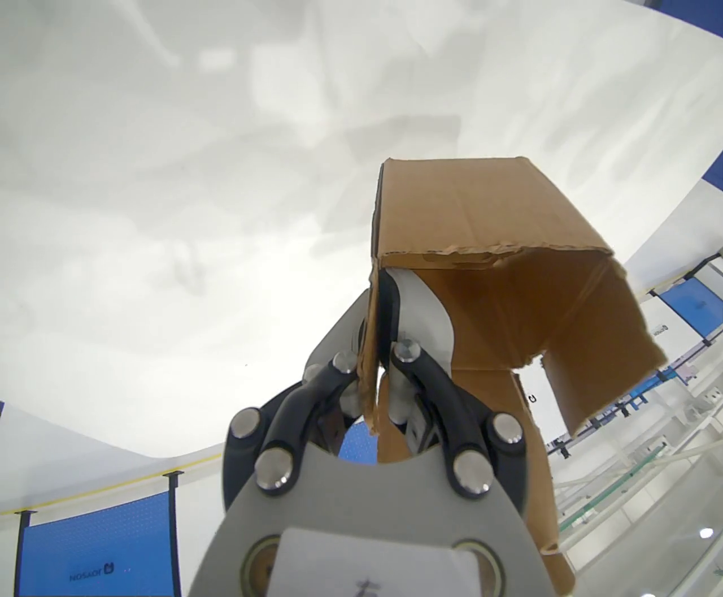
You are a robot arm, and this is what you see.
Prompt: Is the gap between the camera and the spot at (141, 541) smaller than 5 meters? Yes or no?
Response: yes

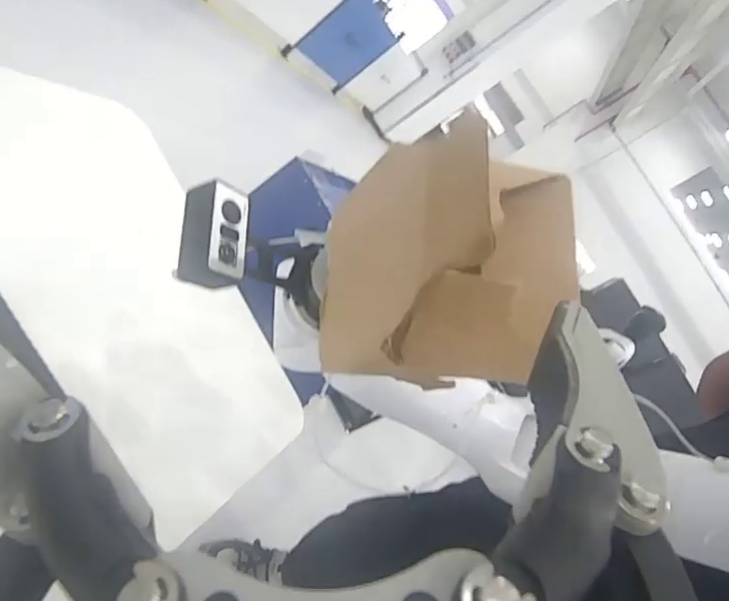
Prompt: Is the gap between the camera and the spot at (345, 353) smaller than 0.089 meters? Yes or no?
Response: no

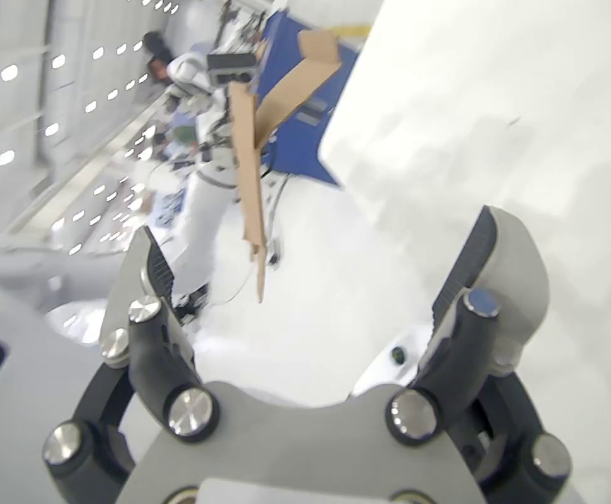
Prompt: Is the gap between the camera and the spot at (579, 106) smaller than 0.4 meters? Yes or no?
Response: yes

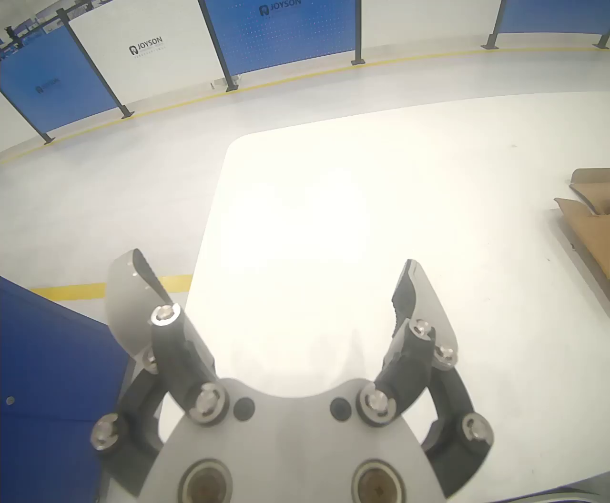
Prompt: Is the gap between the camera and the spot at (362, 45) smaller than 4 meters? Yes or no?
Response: yes

